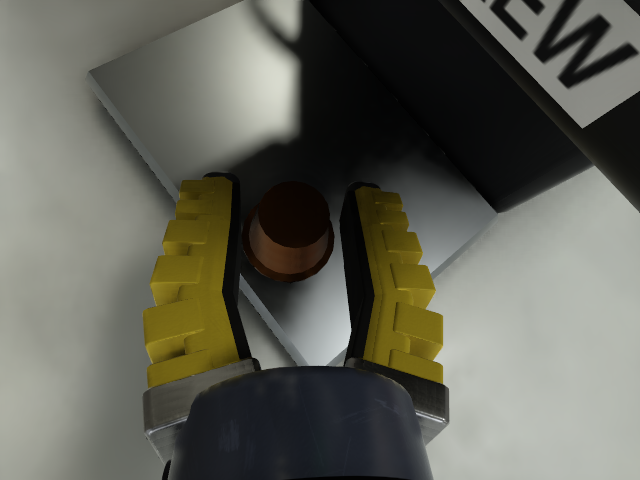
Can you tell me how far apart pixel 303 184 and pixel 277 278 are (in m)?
0.041

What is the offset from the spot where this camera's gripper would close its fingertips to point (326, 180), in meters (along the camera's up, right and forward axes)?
(0.027, 0.012, 0.064)

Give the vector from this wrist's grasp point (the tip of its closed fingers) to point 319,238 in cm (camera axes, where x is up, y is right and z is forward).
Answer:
(-0.4, 0.9, 0.3)

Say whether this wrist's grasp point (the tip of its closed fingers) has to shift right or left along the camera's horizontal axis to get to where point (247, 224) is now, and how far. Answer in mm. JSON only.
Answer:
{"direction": "left", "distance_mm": 22}

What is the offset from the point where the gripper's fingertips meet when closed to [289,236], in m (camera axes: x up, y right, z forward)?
(-0.003, -0.002, 0.001)

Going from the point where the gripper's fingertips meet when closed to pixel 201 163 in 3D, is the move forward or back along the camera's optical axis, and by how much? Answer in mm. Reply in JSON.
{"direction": "forward", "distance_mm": 56}

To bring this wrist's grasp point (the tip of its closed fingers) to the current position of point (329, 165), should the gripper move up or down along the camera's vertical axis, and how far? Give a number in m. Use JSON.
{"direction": "up", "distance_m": 0.036}

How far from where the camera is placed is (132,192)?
0.189 metres

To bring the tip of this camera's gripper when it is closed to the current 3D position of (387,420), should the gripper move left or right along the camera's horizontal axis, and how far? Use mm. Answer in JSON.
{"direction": "right", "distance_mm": 20}

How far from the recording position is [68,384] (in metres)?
0.161

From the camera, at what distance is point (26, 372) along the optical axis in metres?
0.160

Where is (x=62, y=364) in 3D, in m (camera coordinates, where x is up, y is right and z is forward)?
(-0.058, -0.120, 0.163)

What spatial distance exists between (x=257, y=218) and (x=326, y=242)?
0.031 metres

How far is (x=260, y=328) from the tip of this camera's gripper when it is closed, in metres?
0.080

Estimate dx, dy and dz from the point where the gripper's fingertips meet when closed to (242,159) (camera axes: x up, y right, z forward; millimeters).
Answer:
(38, -31, 60)

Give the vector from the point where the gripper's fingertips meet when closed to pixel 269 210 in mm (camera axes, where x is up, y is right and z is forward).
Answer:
(6, -9, 3)

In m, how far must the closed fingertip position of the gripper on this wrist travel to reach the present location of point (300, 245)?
0.007

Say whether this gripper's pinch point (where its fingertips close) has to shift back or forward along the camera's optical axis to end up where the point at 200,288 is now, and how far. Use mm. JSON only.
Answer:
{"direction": "back", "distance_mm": 37}

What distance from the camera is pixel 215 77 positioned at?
0.193 metres

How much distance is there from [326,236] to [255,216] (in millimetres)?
28
